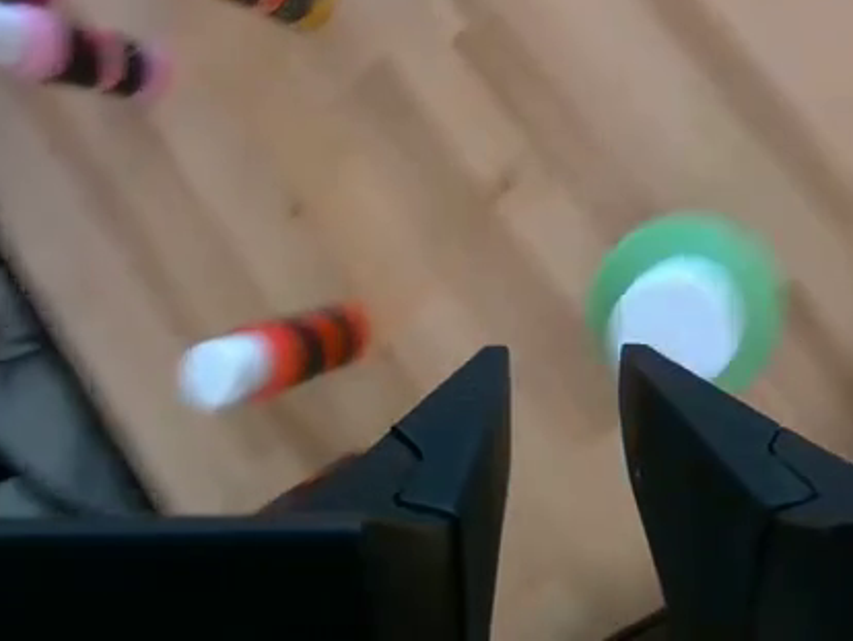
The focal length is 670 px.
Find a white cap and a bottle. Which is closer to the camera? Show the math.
White cap: at (676, 314), depth ≈ 14.7 cm
Bottle: at (252, 363), depth ≈ 26.7 cm
Depths: 14.7 < 26.7
Closer: white cap
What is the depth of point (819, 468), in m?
0.07
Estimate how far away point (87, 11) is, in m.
0.39
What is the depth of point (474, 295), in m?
0.33
